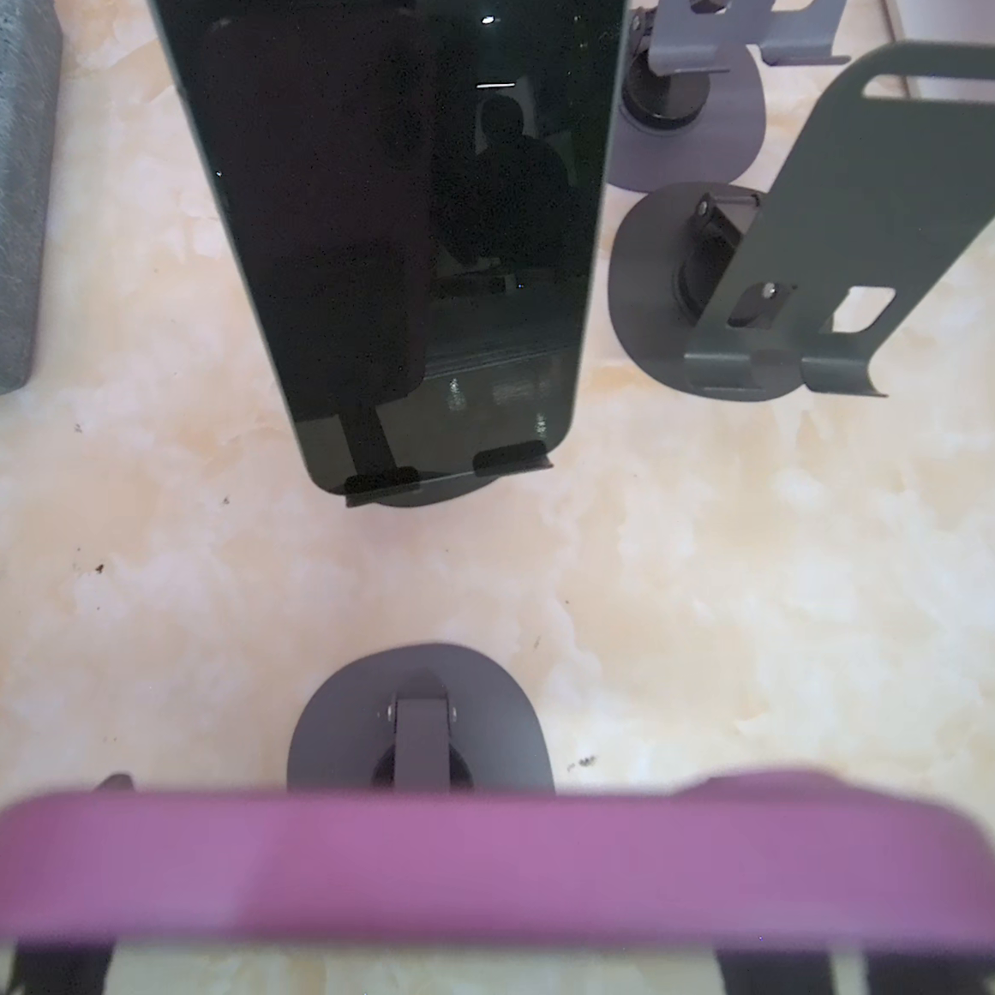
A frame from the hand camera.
Operator: Q: how far are the fingertips from the grey round-based phone stand seen at (x=421, y=724), in cm?
Robot: 7.5 cm
